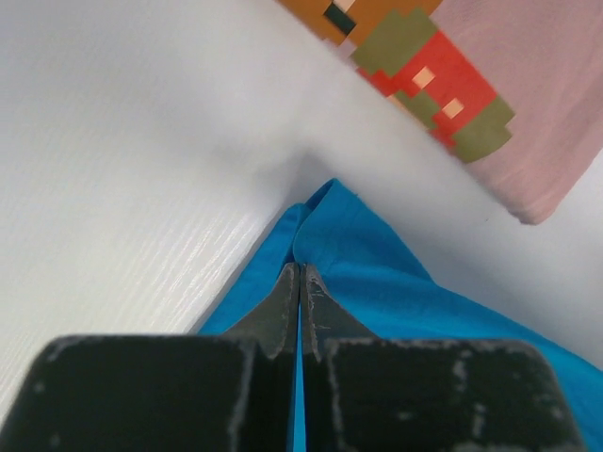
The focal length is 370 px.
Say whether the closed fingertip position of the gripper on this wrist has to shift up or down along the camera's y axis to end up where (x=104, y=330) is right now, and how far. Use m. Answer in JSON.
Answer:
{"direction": "down", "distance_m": 0.037}

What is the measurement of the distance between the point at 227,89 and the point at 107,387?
0.17 metres

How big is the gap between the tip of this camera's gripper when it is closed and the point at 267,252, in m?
0.05

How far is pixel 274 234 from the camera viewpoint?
197 mm

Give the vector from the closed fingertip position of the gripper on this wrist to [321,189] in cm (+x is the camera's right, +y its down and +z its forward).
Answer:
(1.1, -3.9, 4.8)

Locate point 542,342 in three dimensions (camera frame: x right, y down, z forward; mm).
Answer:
(159, 76, 244)

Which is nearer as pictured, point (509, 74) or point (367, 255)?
point (509, 74)

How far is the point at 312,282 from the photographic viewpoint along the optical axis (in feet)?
0.39

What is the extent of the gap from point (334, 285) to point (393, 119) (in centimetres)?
9.5

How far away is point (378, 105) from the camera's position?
194 millimetres

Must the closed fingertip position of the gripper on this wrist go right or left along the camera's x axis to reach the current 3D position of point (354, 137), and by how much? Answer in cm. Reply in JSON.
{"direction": "right", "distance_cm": 2.9}

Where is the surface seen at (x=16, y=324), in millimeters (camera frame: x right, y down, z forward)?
(-150, 49, 189)

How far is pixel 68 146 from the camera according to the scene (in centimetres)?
17.2

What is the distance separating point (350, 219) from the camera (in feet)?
0.64

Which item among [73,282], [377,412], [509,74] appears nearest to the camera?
[377,412]

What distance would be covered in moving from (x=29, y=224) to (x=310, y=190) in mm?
140

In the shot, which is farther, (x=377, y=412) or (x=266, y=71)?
(x=266, y=71)

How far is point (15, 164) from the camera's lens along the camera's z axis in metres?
0.17

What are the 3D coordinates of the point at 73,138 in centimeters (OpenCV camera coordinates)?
(-10.9, -4.2, 17.1)

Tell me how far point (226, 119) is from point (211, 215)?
0.05 metres

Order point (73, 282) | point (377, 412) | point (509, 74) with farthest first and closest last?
point (73, 282)
point (509, 74)
point (377, 412)

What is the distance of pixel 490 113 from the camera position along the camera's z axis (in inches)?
6.69

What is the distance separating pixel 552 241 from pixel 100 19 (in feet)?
0.92

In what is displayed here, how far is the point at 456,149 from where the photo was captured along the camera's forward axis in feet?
0.61

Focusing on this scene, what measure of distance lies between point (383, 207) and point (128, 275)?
0.473 feet

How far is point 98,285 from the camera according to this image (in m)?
0.19
